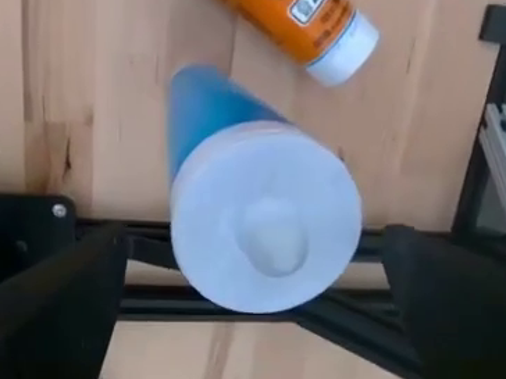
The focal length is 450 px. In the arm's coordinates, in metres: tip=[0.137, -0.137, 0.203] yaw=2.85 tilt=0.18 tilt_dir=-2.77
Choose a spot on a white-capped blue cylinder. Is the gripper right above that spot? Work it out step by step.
White-capped blue cylinder: at (264, 193)
Spot straight below the gripper: (259, 248)
Error right in the image ≈ -0.001 m
Error up in the image ≈ 0.017 m
Image right, in the arm's axes = (cos(yaw), sin(yaw)) = (cos(2.85), sin(2.85)) = (-0.958, 0.287)
Image up, in the arm's axes = (-sin(yaw), cos(yaw)) = (-0.287, -0.958)
Move = error right × image right + error up × image up = -0.001 × (-0.958, 0.287) + 0.017 × (-0.287, -0.958) = (-0.004, -0.017) m
New position = tip + move = (0.137, -0.137) + (-0.004, -0.017) = (0.133, -0.154) m
Length of the move = √((-0.004)² + (-0.017)²) = 0.017 m
Lined up (within 0.02 m)? 0.017 < 0.02, so yes
